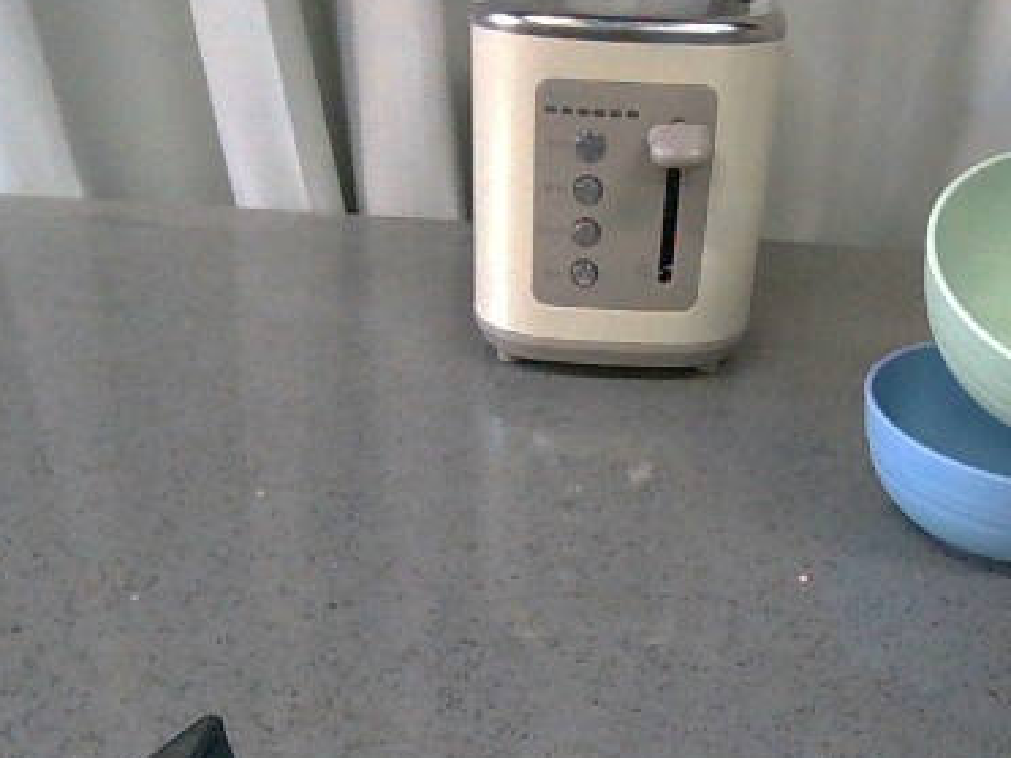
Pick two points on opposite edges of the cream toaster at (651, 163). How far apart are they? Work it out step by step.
Real span ≈ 14.4 cm
Opposite edges: (473, 156), (766, 169)
Span in the image = sqrt((766 - 473)^2 + (169 - 156)^2) = 293 px
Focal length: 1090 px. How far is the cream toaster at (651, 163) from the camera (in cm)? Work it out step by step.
Distance = focal length * real span / span in the image = 1090 * 14.4 / 293 = 53.6 cm
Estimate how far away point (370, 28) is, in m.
0.732
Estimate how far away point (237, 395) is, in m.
0.564
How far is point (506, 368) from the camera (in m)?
0.597
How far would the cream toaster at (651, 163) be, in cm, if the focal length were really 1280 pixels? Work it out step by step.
Distance = focal length * real span / span in the image = 1280 * 14.4 / 293 = 62.9 cm
